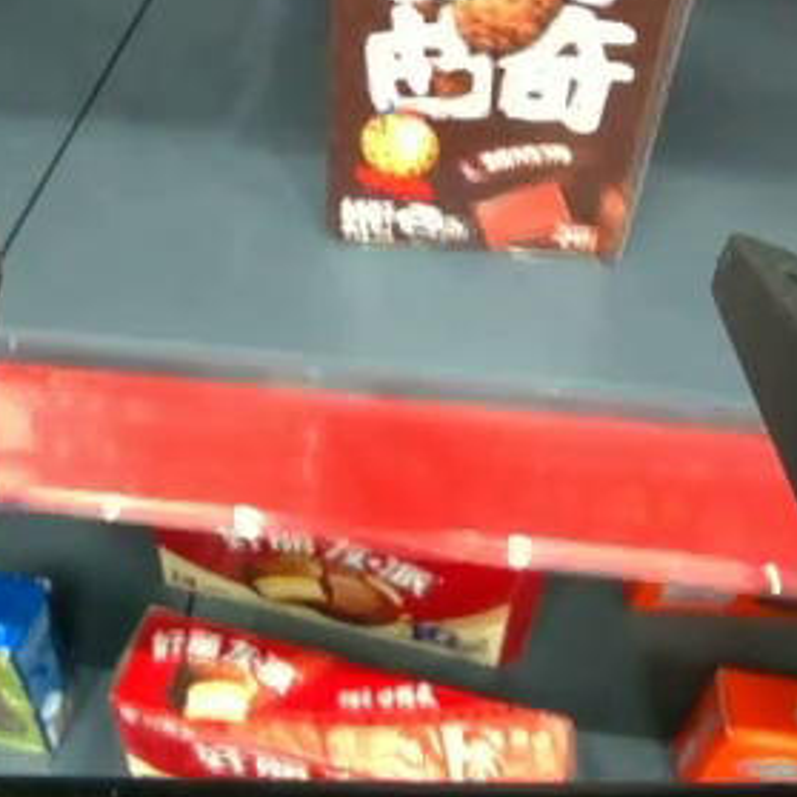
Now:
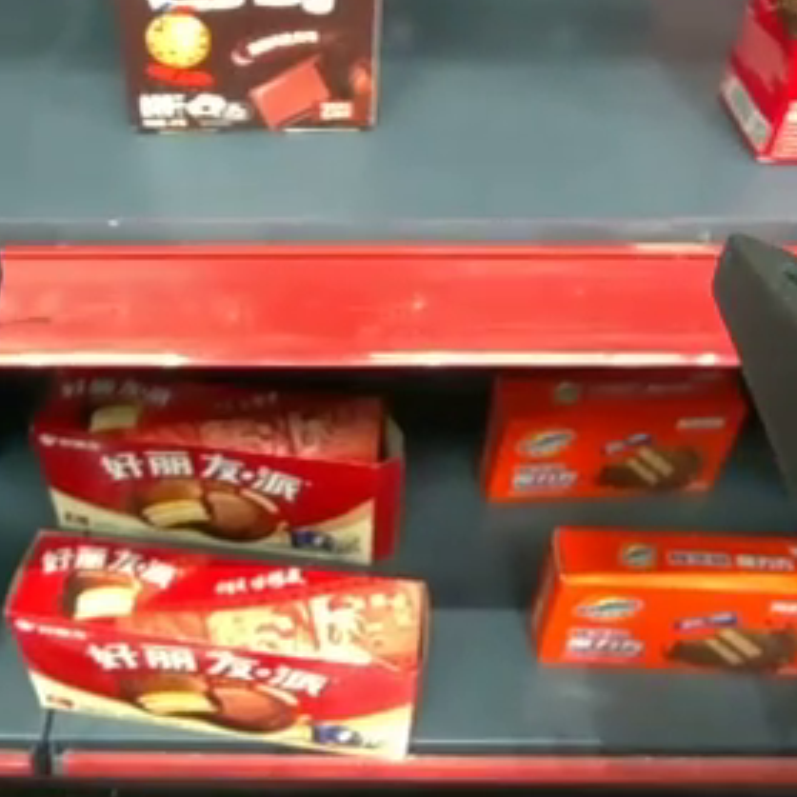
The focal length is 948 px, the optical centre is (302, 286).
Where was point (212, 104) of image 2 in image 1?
[425, 215]
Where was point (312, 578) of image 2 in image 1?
[445, 699]
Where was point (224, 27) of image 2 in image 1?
[457, 134]
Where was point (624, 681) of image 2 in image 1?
out of view
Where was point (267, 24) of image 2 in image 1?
[510, 134]
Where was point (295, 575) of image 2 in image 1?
[426, 693]
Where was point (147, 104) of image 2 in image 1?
[349, 209]
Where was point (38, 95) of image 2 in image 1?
[215, 178]
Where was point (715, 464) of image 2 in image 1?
out of view
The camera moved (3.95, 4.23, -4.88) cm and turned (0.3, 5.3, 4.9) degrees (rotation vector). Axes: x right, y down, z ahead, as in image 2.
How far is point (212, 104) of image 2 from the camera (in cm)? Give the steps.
In image 1: (425, 215)
Lens distortion: small
Corrected for the turn = (425, 215) rotated by (-0.3, -5.3, -4.9) degrees = (330, 214)
Disparity in x = 330 - 212 = 118 px
Pixels from centre = 330 - 302 = 28 px
Depth = (focal length * move right - pixels from centre * move ahead) / disparity = (948 * 3.95 - 28 * (-4.88)) / 118 = (3744.6 - (-136.64)) / 118 = 3881.24 / 118 = 32.9 cm
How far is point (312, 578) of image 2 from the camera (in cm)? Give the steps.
In image 1: (445, 699)
Lens distortion: small
Corrected for the turn = (445, 699) rotated by (-0.3, -5.3, -4.9) degrees = (391, 690)
Disparity in y = 690 - 578 = 112 px
Pixels from centre = 690 - 286 = 404 px
Depth = (focal length * move down - pixels from centre * move ahead) / disparity = (948 * 4.23 - 404 * (-4.88)) / 112 = (4010.04 - (-1971.52)) / 112 = 5981.56 / 112 = 53.4 cm
